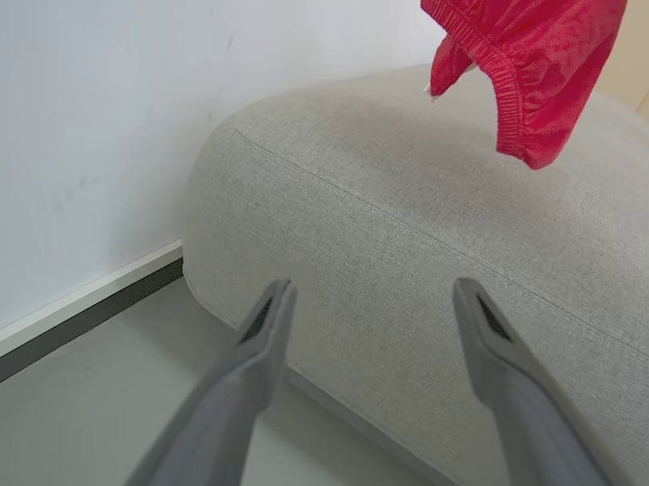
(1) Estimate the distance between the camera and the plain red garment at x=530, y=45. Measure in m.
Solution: 0.245 meters
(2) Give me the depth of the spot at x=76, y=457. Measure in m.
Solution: 0.420 meters
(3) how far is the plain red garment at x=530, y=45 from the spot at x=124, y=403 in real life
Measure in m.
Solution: 0.546 meters
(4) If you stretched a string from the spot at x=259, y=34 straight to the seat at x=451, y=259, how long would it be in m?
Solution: 0.433 meters
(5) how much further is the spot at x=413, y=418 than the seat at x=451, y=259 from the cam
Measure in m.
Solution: 0.051 meters
